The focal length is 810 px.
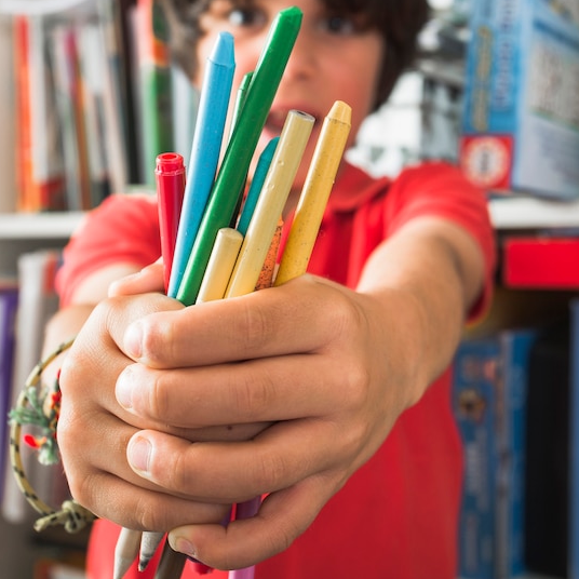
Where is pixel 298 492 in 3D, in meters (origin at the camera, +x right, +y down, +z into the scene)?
(0.00, 0.06, 0.24)

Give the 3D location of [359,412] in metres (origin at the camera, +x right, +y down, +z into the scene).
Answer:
(0.02, 0.04, 0.25)

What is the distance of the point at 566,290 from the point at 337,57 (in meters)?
0.39

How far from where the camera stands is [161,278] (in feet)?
0.78

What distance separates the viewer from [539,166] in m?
0.61

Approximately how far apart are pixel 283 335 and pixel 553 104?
19.0 inches

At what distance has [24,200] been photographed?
3.10 ft

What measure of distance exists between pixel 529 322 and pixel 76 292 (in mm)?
450

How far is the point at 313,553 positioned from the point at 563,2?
1.49ft

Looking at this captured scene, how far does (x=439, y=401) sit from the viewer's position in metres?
0.57

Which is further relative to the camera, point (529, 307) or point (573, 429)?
point (529, 307)

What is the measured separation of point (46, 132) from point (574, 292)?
59 cm

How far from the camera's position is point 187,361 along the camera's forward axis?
21 centimetres

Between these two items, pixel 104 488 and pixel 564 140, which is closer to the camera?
pixel 104 488

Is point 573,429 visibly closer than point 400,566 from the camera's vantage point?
No

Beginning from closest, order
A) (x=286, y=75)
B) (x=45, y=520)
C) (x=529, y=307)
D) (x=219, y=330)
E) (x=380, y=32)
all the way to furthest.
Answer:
(x=219, y=330) < (x=45, y=520) < (x=286, y=75) < (x=380, y=32) < (x=529, y=307)

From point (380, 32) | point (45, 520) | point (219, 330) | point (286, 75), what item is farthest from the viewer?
point (380, 32)

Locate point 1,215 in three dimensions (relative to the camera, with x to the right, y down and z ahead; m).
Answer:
(-0.34, -0.09, 0.95)

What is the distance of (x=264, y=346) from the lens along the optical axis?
22cm

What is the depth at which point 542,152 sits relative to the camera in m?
0.61

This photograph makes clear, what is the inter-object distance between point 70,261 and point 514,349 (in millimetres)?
367

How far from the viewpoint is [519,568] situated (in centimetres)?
69

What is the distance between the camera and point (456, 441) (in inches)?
23.0
